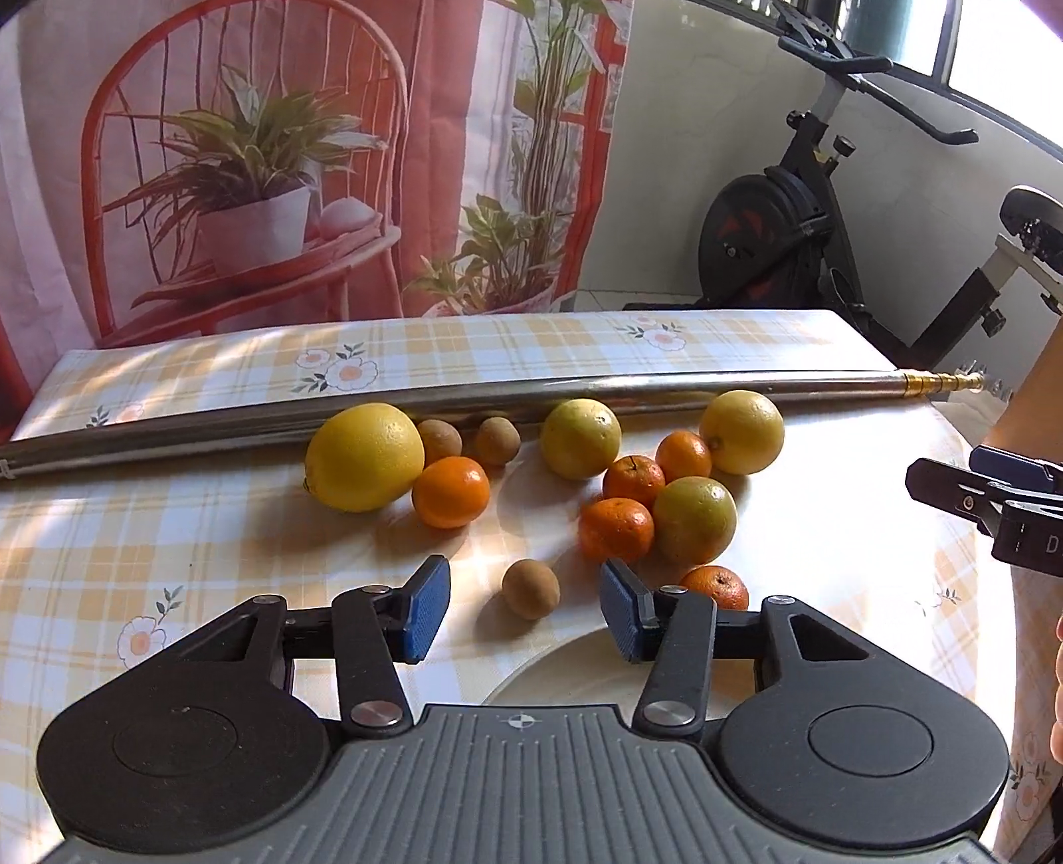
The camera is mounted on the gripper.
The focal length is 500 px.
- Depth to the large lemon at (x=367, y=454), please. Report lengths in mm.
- 227 mm
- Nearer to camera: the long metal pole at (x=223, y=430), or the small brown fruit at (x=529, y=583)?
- the small brown fruit
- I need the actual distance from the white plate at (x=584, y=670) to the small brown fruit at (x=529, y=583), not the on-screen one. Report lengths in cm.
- 4.8 cm
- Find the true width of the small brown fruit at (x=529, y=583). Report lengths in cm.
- 2.6 cm
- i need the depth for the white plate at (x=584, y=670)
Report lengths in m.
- 0.188 m
